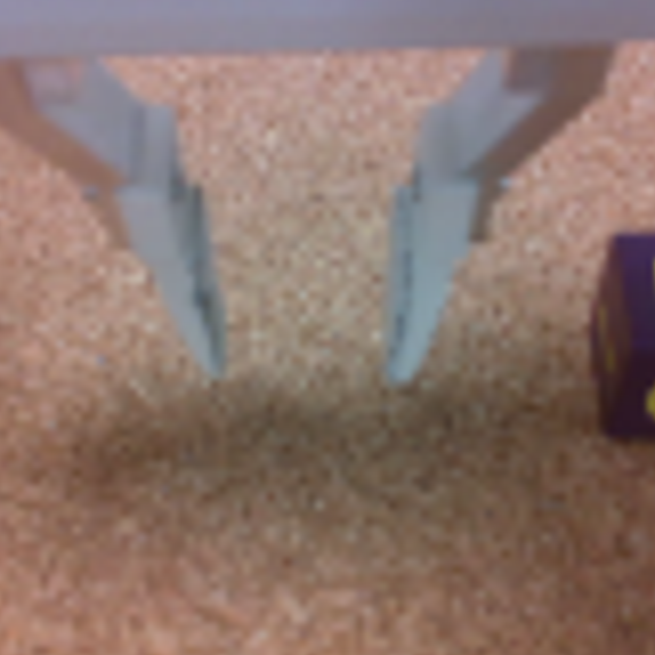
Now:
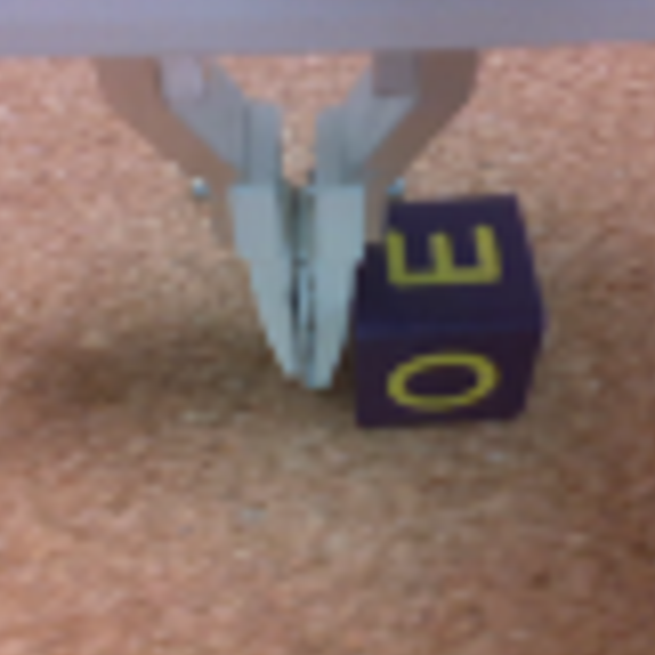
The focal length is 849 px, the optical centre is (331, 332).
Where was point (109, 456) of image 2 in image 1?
[413, 440]
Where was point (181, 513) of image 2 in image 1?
[487, 496]
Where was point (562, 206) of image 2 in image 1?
out of view
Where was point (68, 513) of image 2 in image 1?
[383, 485]
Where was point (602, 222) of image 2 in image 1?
out of view
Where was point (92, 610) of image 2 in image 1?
[416, 571]
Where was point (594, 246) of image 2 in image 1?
out of view
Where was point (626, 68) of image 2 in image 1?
out of view
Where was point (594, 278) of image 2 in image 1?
out of view
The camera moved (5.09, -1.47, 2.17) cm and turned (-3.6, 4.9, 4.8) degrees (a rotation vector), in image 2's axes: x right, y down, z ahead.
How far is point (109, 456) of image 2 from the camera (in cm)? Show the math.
Match in image 1: (413, 440)
Lens distortion: small
Without the rotation = (413, 440) rotated by (3.6, -4.9, -4.8) degrees = (346, 382)
Parallax in x = 346 − 109 = 237 px
Pixels from centre = 346 − 331 = 15 px
Depth = (focal length × move right − pixels from centre × move ahead) / parallax = (849 × 5.09 − 15 × 2.17) / 237 = (4321.41 − 32.55) / 237 = 4288.86 / 237 = 18.1 cm
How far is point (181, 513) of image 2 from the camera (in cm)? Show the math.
Match in image 1: (487, 496)
Lens distortion: small
Without the rotation = (487, 496) rotated by (3.6, -4.9, -4.8) degrees = (422, 429)
Parallax in x = 422 − 181 = 241 px
Pixels from centre = 422 − 331 = 91 px
Depth = (focal length × move right − pixels from centre × move ahead) / parallax = (849 × 5.09 − 91 × 2.17) / 241 = (4321.41 − 197.47) / 241 = 4123.94 / 241 = 17.1 cm
